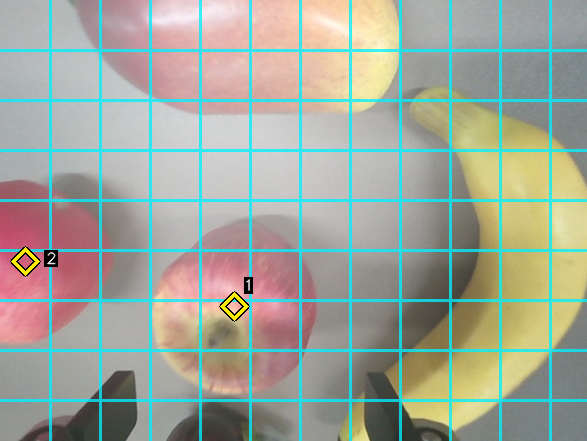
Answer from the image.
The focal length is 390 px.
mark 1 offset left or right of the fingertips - left: 0.5cm
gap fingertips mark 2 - 11.0cm
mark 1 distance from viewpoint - 15.0cm
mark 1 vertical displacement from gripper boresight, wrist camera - up: 4.0cm
